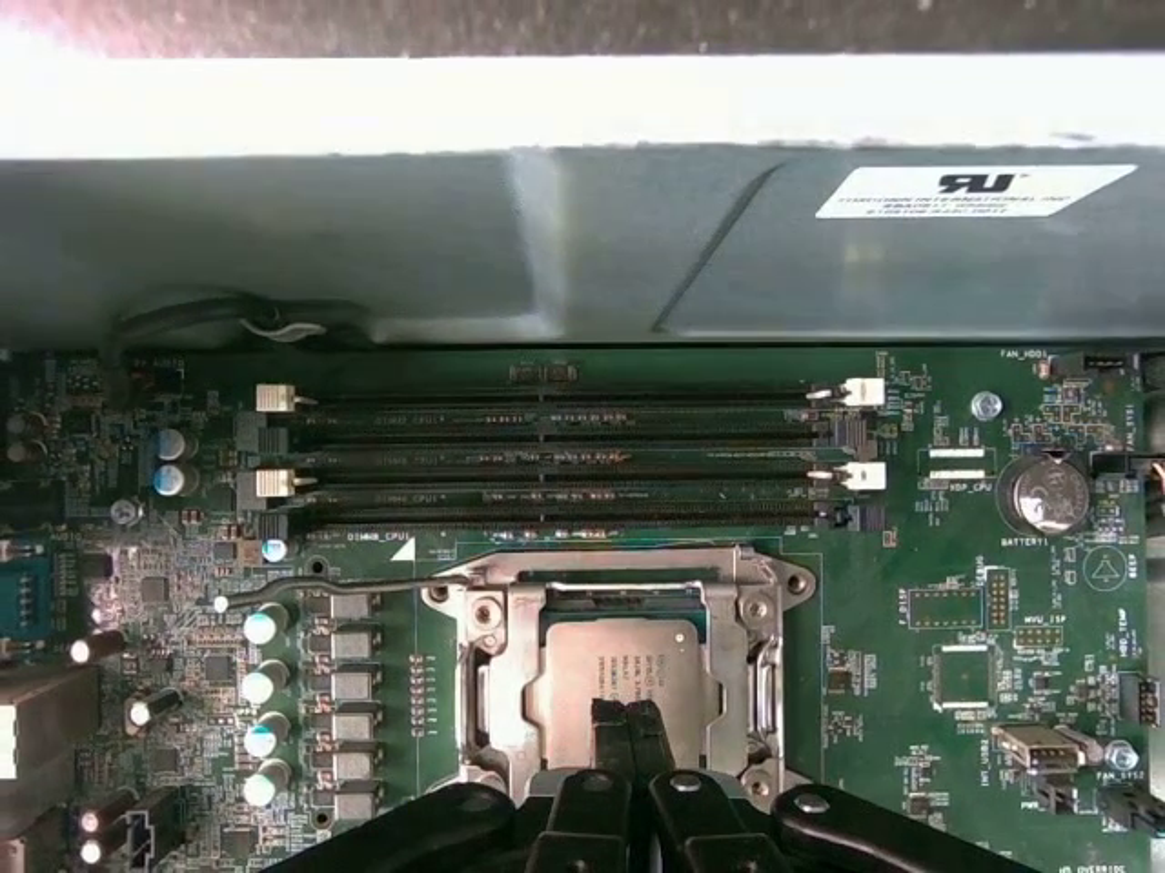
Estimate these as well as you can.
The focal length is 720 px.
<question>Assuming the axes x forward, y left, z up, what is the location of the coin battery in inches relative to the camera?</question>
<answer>(7.3, -4.9, -0.5)</answer>
